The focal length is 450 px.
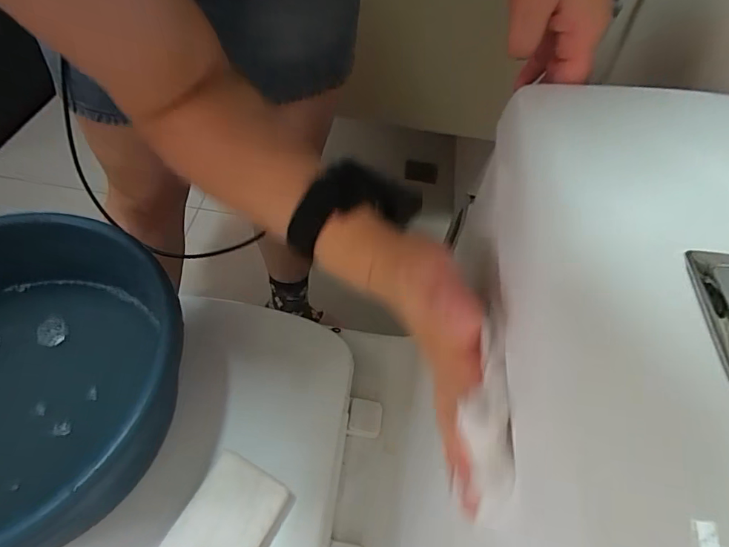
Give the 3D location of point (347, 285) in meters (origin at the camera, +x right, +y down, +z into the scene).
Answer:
(-0.041, 0.028, 0.995)

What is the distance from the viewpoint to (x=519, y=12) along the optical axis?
31.2 centimetres

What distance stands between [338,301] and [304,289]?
0.102 meters

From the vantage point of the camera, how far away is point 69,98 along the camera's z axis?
468 millimetres

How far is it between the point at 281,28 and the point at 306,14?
0.033 m

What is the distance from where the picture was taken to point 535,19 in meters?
0.308

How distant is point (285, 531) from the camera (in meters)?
0.372

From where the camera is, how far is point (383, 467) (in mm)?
458

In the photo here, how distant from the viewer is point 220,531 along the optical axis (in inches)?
13.39

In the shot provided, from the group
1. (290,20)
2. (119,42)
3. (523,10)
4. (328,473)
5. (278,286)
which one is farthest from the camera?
(278,286)

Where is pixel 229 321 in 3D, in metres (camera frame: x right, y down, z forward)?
(-0.154, 0.054, 0.500)

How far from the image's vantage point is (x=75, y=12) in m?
0.259

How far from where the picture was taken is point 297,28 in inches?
20.73

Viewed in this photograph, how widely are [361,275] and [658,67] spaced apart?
1.155ft

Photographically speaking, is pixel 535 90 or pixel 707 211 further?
pixel 535 90

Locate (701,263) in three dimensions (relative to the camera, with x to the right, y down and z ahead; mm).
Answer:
(149, -3, 216)

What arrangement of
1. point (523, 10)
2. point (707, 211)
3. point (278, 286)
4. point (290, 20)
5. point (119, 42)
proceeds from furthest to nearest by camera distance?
1. point (278, 286)
2. point (290, 20)
3. point (523, 10)
4. point (119, 42)
5. point (707, 211)

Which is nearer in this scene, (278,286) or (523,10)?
(523,10)

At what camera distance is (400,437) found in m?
0.474

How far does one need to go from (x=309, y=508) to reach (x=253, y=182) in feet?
0.932

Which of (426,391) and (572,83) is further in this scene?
(426,391)

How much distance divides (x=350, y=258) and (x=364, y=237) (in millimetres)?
17
